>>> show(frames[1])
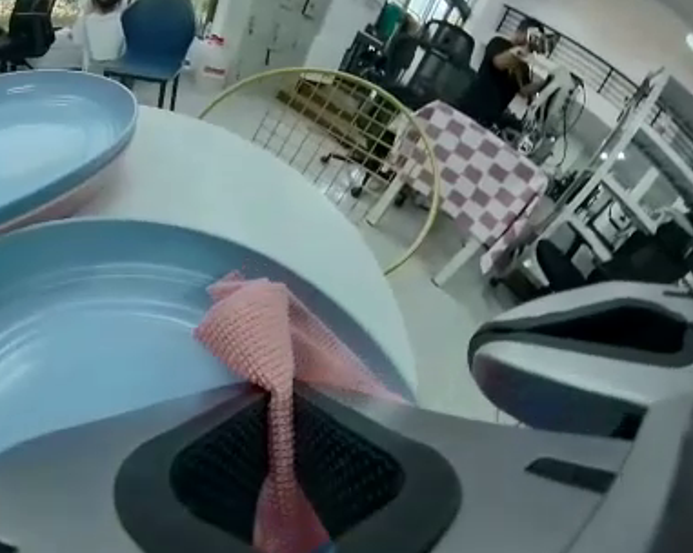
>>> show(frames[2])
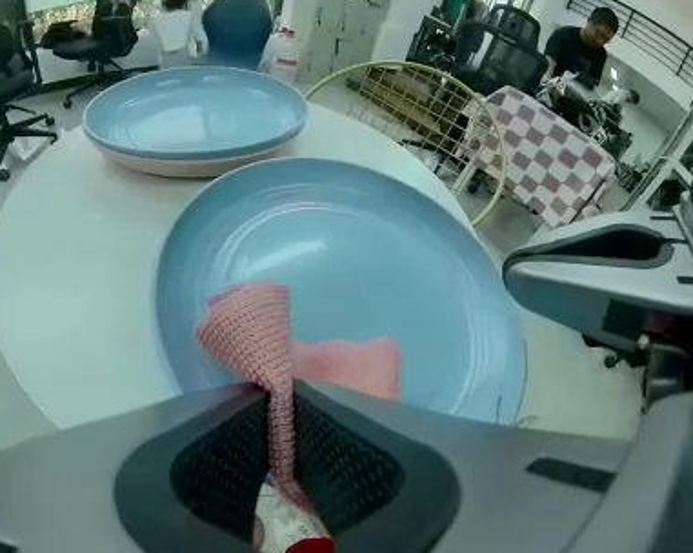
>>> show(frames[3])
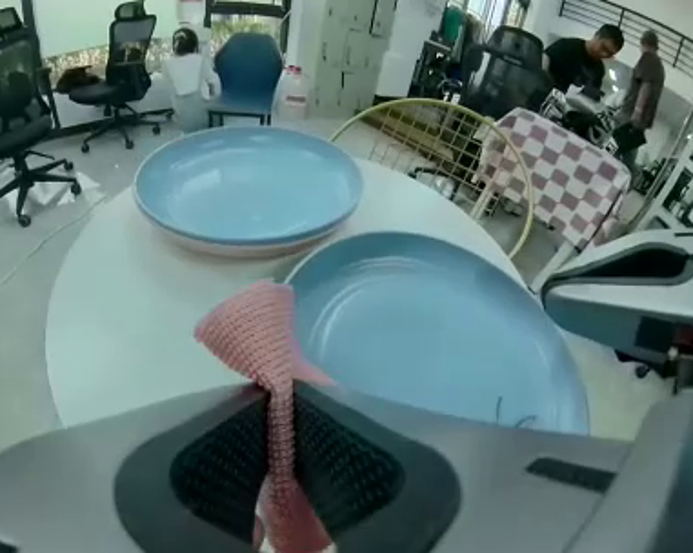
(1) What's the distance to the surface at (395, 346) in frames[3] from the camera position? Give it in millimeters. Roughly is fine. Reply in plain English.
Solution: Depth: 226 millimetres.
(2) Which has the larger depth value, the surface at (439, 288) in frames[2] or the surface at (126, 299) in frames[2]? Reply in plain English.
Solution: I'd go with the surface at (439, 288) in frames[2].
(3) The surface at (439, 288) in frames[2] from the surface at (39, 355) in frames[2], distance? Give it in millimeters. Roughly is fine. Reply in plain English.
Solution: Close to 293 millimetres.
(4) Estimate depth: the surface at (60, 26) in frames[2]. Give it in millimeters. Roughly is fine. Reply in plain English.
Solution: The camera is 836 millimetres from the surface at (60, 26) in frames[2].
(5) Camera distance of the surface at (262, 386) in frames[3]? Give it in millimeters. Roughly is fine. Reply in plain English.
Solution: About 85 millimetres from the camera.
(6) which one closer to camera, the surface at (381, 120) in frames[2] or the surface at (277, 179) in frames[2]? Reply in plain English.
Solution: The surface at (277, 179) in frames[2] is closest.
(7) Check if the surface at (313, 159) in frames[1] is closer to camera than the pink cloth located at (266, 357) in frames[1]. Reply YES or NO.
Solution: NO
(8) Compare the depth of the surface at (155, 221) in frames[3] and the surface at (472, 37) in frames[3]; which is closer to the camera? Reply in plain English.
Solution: the surface at (155, 221) in frames[3]
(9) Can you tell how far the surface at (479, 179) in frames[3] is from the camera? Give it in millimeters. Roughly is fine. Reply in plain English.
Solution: That's 1403 millimetres.
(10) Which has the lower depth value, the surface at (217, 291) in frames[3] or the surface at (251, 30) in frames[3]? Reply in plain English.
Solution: The surface at (217, 291) in frames[3] sits closer.
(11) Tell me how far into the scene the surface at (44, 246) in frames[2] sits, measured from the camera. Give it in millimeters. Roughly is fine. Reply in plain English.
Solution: About 129 millimetres from the camera.
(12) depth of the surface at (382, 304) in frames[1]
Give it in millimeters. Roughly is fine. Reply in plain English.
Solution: 210 millimetres, roughly.
